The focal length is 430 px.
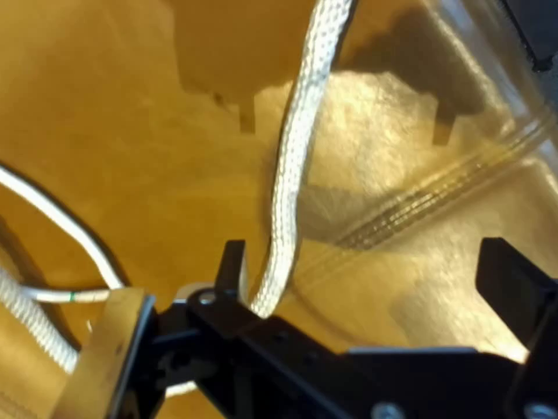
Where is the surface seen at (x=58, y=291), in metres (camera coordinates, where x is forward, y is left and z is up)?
(0.286, 0.146, -0.054)

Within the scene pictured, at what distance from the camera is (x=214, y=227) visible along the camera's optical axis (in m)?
0.256

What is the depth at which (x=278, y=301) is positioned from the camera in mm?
271

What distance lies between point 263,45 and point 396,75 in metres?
0.066

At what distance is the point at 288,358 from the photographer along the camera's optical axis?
0.084 metres

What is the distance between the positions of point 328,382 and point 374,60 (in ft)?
0.553

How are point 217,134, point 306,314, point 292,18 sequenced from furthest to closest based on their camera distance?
1. point 306,314
2. point 217,134
3. point 292,18

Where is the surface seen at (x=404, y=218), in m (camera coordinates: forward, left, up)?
(0.236, -0.070, -0.005)

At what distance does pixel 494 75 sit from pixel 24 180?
26.7 centimetres

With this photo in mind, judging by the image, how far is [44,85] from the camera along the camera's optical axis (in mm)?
235

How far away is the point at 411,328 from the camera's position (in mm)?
263

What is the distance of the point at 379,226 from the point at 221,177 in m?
0.094

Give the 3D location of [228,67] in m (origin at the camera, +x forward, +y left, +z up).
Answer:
(0.216, 0.025, 0.072)

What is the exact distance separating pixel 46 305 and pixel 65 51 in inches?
6.55

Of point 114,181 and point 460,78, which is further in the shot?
point 114,181

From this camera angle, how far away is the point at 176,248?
0.873 ft

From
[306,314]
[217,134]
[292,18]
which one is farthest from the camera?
[306,314]

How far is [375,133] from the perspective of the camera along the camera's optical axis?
0.219m

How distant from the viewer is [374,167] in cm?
22.6

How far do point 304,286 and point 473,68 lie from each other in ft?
0.497

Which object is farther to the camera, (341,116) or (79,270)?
(79,270)

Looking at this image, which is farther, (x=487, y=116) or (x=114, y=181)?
(x=114, y=181)

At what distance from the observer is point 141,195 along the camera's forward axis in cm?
25.4
